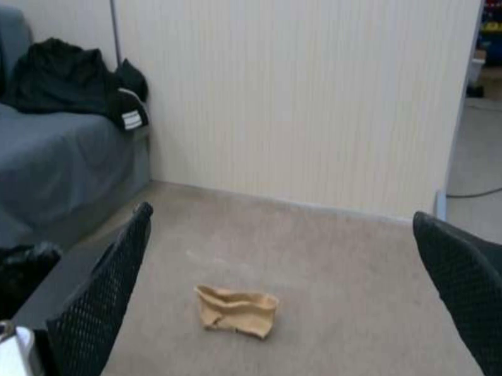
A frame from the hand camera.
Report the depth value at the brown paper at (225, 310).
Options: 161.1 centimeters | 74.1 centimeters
74.1 centimeters
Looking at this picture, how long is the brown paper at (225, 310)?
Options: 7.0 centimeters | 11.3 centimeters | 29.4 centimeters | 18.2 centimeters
18.2 centimeters
